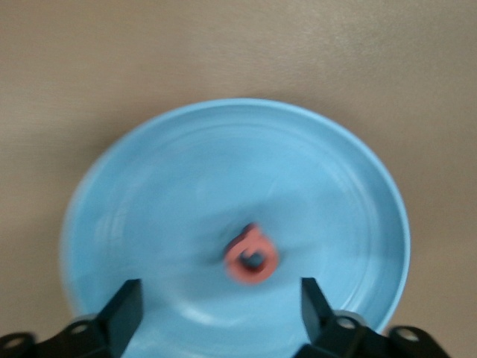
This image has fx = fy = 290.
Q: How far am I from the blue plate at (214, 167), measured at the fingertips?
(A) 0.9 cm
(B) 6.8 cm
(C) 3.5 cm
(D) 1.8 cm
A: B
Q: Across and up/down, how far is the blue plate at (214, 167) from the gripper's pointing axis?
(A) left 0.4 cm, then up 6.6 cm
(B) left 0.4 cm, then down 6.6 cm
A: A
